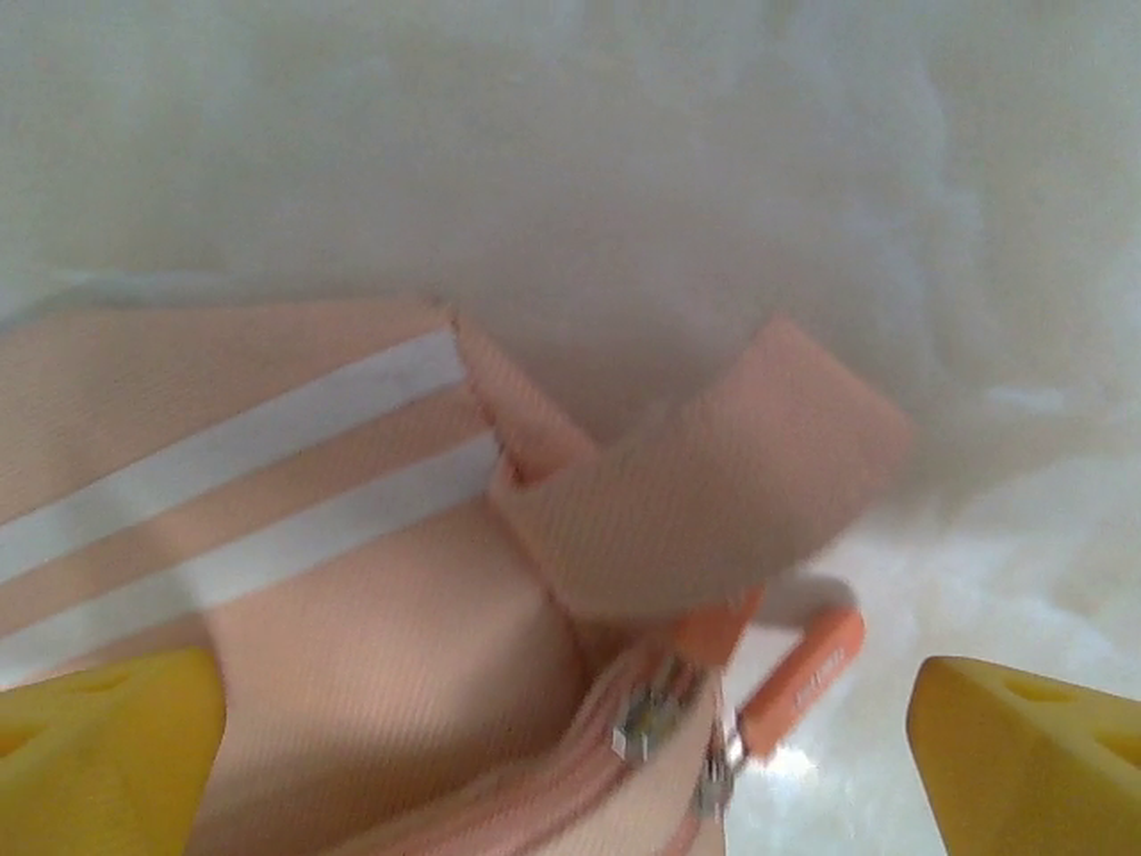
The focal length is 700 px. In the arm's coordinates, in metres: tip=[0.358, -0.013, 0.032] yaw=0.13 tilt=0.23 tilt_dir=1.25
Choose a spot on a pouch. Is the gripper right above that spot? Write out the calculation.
Pouch: pixel (268, 589)
Going straight down, the gripper lands at: (564, 689)
Offset right in the image ≈ -0.040 m
Offset up in the image ≈ 0.011 m
Image right, in the arm's axes = (cos(yaw), sin(yaw)) = (cos(0.13), sin(0.13)) = (0.992, 0.130)
Image up, in the arm's axes = (-sin(yaw), cos(yaw)) = (-0.130, 0.992)
Move = offset right × image right + offset up × image up = -0.040 × (0.992, 0.130) + 0.011 × (-0.130, 0.992) = (-0.041, 0.006) m
Goal = tip + move = (0.358, -0.013) + (-0.041, 0.006) = (0.317, -0.007) m
Length of the move = √((-0.041)² + 0.006²) = 0.041 m
Lined up (within 0.02 m)? 0.041 ≥ 0.02, so no
